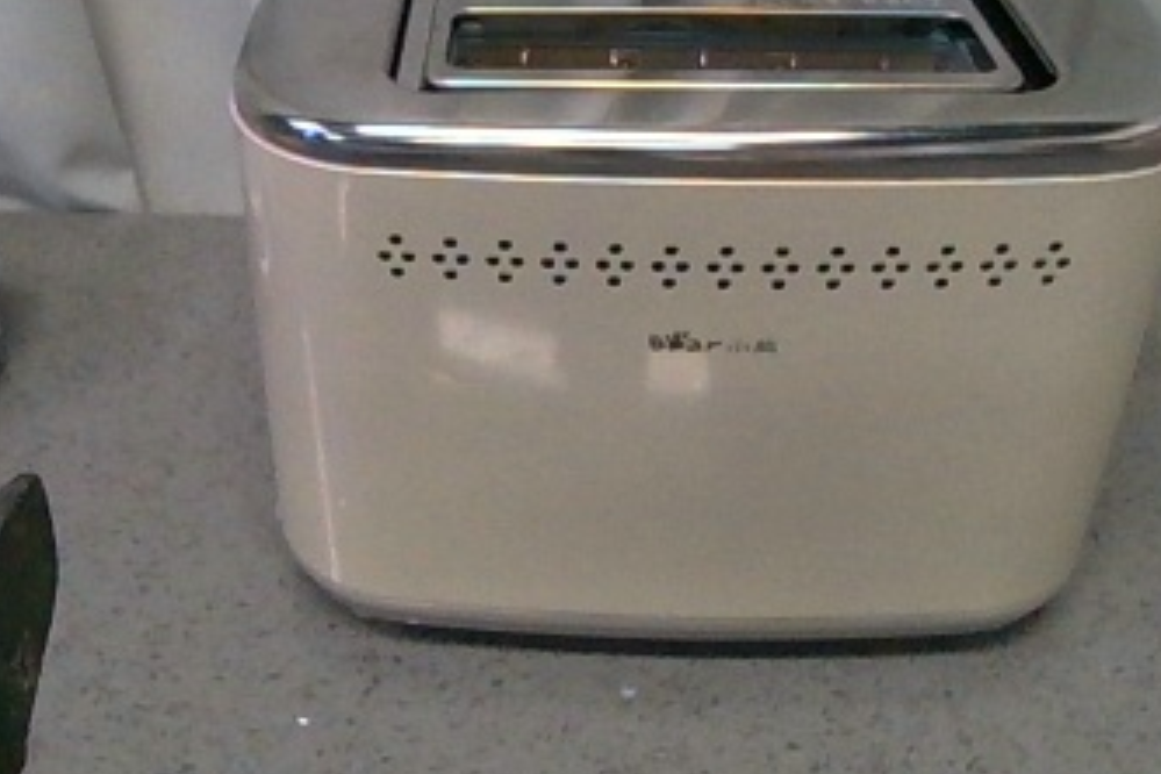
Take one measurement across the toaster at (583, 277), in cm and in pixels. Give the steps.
Physical size ≈ 22.6 cm
Edges: (256, 277), (1159, 277)
Size in the image = 1159 − 256 = 903 px
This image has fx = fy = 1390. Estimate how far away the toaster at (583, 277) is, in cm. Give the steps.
Distance = focal length × physical size / size in the image = 1390 × 22.6 / 903 = 34.8 cm
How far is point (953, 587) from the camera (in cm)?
39.1
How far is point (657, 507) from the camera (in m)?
0.374
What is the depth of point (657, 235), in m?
0.327
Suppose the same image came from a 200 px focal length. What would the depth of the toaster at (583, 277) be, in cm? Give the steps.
Distance = focal length × physical size / size in the image = 200 × 22.6 / 903 = 5.0 cm
